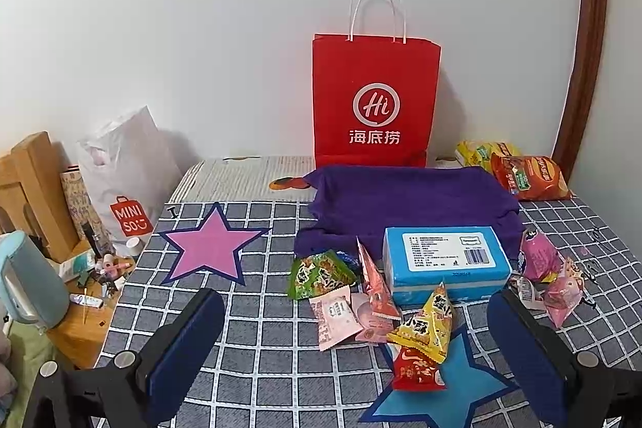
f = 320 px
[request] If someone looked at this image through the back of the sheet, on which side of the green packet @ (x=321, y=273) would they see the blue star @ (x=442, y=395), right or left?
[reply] Left
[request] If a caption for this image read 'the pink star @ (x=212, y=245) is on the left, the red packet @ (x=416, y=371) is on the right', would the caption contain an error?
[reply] No
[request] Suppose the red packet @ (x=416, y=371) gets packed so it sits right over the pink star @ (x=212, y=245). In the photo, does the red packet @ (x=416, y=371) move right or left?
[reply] Left
